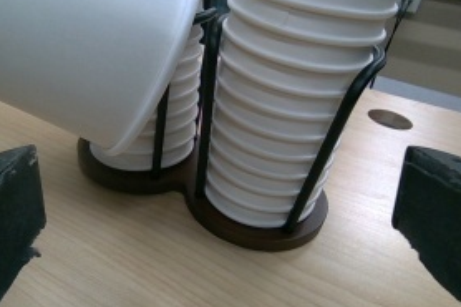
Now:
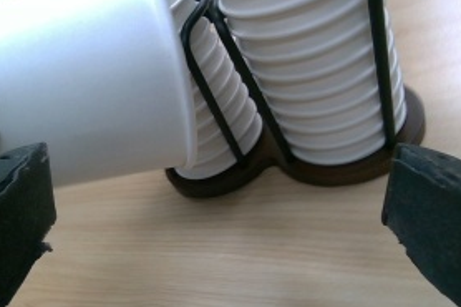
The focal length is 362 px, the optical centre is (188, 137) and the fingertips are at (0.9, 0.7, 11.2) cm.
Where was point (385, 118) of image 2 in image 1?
[296, 204]
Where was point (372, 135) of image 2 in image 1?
[277, 212]
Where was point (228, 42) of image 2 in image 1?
[208, 60]
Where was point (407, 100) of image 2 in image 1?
[318, 200]
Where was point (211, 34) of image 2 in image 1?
[198, 44]
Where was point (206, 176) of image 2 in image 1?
[114, 166]
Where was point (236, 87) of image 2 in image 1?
[190, 103]
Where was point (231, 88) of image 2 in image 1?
[186, 102]
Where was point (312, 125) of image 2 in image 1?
[235, 174]
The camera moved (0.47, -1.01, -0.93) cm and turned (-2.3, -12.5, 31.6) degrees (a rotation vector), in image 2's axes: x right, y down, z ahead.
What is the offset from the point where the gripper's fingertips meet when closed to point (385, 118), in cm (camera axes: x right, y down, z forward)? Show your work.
Same point in image 1: (296, 204)
Lens distortion: small
With the camera's turn undone = (296, 204) rotated by (2.3, 12.5, -31.6) degrees = (403, 100)
Parallax in x = 403 - 385 = 18 px
Pixels from centre = 403 - 188 = 215 px
Depth = (focal length * move right - pixels from centre * move ahead) / parallax = (362 * 0.47 - 215 * (-0.93)) / 18 = (170.14 - (-199.95)) / 18 = 370.09 / 18 = 20.6 cm
Right of the camera = (x - centre x) * depth / focal length = (385 - 188) * 20.6 / 362 = 11.2 cm
Down from the camera = (y - centre y) * depth / focal length = (118 - 137) * 20.6 / 362 = -1.1 cm
Offset = (right, down, depth) - fingertips = (11.2, -1.1, 20.6) - (0.9, 0.7, 11.2) = (10.3, -1.8, 9.4) cm
Would the fingertips close on that exact spot? no
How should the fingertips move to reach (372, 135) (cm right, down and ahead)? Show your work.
Same point in image 1: (277, 212)
Lens distortion: small
With the camera's turn undone = (277, 212) rotated by (2.3, 12.5, -31.6) degrees = (388, 119)
Parallax in x = 388 - 372 = 16 px
Pixels from centre = 388 - 188 = 200 px
Depth = (focal length * move right - pixels from centre * move ahead) / parallax = (362 * 0.47 - 200 * (-0.93)) / 16 = (170.14 - (-186)) / 16 = 356.14 / 16 = 22.3 cm
Right of the camera = (x - centre x) * depth / focal length = (372 - 188) * 22.3 / 362 = 11.3 cm
Down from the camera = (y - centre y) * depth / focal length = (135 - 137) * 22.3 / 362 = -0.1 cm
Offset = (right, down, depth) - fingertips = (11.3, -0.1, 22.3) - (0.9, 0.7, 11.2) = (10.4, -0.8, 11.1) cm
Would the fingertips close on that exact spot? no
